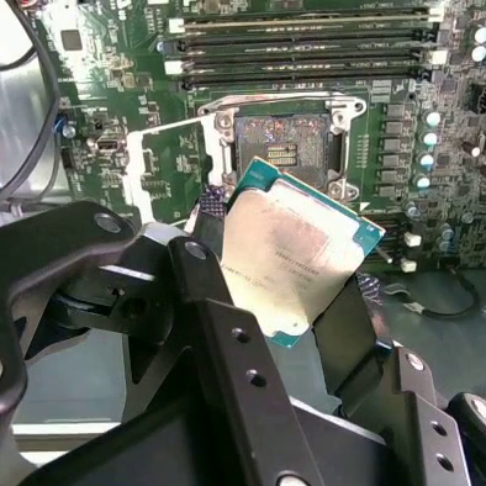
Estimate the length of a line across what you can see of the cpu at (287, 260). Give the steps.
Real size ≈ 4.1 cm
Opposite edges: (223, 223), (339, 291)
Size in pixels = √((339 − 223)² + (291 − 223)²) = 134 px
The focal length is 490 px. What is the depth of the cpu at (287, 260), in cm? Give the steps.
Depth = focal length × real size ÷ size in pixels = 490 × 4.1 ÷ 134 = 15.0 cm
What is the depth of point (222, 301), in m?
0.10
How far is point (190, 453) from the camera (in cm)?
6.8
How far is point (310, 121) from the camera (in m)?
0.30
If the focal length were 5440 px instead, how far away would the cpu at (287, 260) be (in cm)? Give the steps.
Depth = focal length × real size ÷ size in pixels = 5440 × 4.1 ÷ 134 = 166.4 cm
